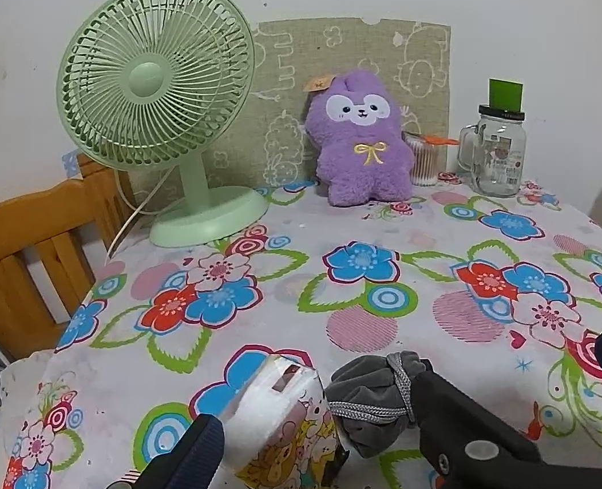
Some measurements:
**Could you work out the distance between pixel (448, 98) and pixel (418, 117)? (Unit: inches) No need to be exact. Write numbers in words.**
Three inches

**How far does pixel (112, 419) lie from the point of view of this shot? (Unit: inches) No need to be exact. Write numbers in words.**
Eight inches

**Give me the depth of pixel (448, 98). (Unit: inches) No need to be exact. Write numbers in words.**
Twenty-two inches

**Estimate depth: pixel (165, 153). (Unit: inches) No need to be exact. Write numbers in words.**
Fourteen inches

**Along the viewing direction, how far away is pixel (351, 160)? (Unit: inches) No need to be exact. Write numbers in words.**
Eighteen inches

